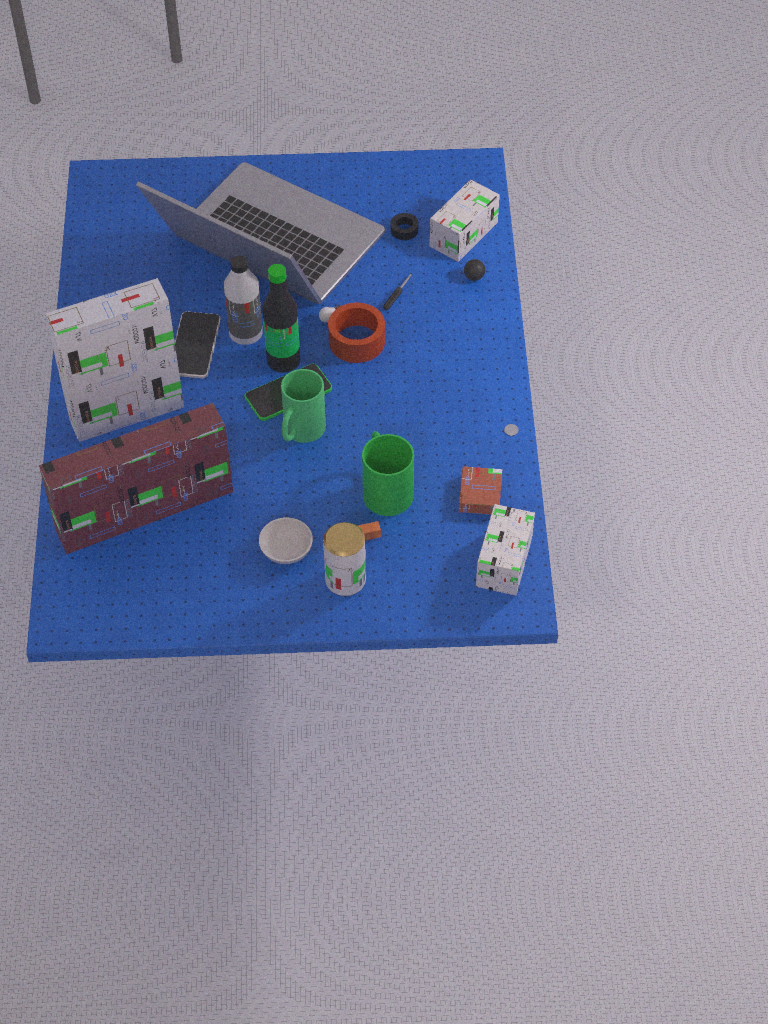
How far does the bottle at (280, 323) lie from the point of view of this shot? -> approx. 3.1m
please estimate depth for the can at (344, 558) -> approx. 2.8m
Is the box at (479, 490) more distant from the camera than 5.1m? Write 1 for yes and 0 for no. -> 0
i need the depth for pixel (676, 938) -> approx. 3.3m
Between the box at (479, 490) and the bottle at (280, 323), what's the distance? -> approx. 0.5m
What's the depth of pixel (227, 857) in this frame? -> approx. 3.4m
